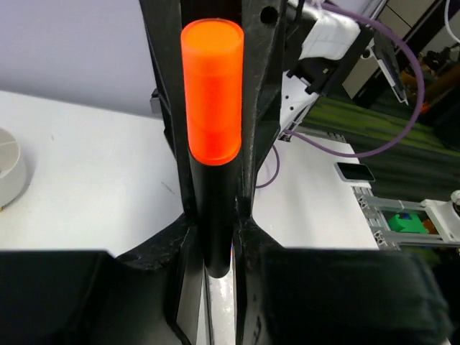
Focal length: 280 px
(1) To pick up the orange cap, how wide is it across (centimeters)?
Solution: 1.5
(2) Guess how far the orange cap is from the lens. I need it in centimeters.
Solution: 6.7
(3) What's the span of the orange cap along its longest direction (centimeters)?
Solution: 4.0
